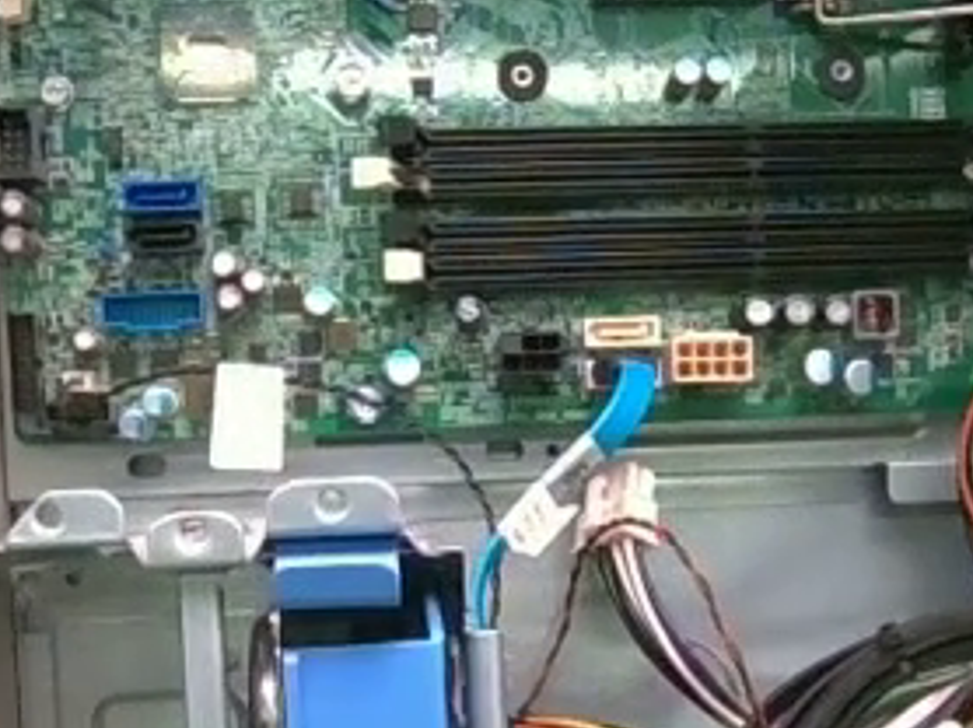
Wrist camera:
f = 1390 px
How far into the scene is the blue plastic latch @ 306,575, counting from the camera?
178 mm
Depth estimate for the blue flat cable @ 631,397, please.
284 mm
